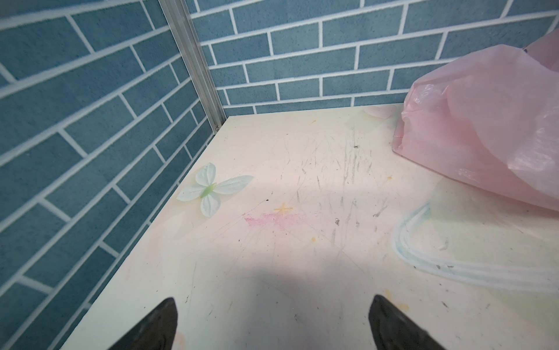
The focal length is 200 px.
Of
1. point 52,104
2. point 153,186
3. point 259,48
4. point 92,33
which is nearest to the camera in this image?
point 52,104

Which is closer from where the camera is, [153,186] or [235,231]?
[235,231]

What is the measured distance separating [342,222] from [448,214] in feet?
0.350

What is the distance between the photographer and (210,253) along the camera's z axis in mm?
229

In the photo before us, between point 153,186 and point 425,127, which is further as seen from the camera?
point 153,186

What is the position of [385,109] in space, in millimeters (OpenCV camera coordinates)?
(208, -139, 358)

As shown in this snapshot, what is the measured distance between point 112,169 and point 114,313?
0.586 ft

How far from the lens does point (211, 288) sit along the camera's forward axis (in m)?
0.201

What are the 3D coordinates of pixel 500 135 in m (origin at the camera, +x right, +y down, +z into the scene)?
(0.211, -0.049, 0.181)

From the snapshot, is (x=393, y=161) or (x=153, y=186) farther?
(x=153, y=186)

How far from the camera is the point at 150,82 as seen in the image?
1.088 feet

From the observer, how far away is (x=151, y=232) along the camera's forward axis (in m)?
0.269

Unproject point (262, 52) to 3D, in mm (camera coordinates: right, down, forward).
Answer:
(-20, -255, 386)

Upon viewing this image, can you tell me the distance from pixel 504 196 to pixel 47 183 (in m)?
0.481

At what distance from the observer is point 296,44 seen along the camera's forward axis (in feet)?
1.190

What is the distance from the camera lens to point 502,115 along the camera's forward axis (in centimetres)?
18.4

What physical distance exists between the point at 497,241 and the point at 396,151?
0.140 metres

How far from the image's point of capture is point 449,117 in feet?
0.762

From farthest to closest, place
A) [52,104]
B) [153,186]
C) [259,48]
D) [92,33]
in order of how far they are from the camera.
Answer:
[259,48], [153,186], [92,33], [52,104]

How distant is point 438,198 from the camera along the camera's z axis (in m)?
0.219

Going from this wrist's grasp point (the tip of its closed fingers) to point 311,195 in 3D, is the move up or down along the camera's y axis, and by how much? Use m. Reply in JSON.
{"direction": "up", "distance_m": 0.046}

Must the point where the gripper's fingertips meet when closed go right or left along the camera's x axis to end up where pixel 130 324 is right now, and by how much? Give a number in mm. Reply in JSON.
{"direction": "left", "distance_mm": 139}

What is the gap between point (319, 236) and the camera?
0.216 metres

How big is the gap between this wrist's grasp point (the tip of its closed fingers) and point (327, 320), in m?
0.097

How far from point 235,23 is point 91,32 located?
0.222 meters

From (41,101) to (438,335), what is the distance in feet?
1.375

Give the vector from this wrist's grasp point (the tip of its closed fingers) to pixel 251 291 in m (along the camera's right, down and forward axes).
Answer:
(-0.020, 0.040, 0.097)
